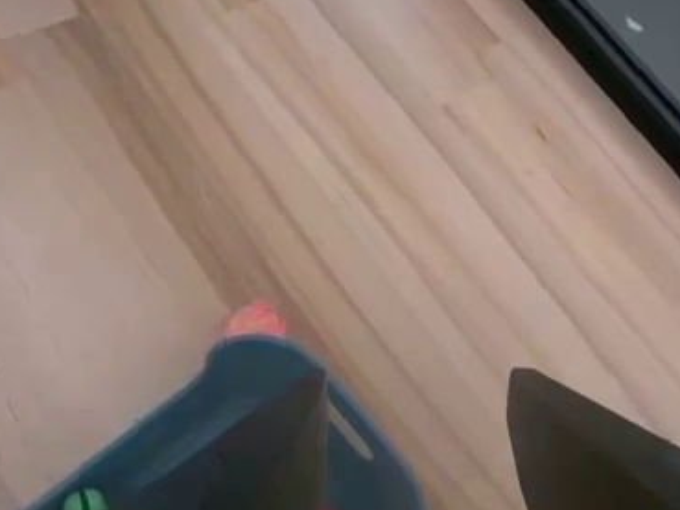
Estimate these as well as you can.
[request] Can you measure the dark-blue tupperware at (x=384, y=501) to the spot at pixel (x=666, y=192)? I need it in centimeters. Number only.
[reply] 26.3
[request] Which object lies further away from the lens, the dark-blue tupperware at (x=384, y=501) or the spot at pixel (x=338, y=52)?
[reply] spot at pixel (x=338, y=52)
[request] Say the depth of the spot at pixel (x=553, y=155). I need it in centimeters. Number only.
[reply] 35.2
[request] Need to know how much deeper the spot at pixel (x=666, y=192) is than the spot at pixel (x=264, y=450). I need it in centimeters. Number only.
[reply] 28.6
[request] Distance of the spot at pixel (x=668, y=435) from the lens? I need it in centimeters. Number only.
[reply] 29.3
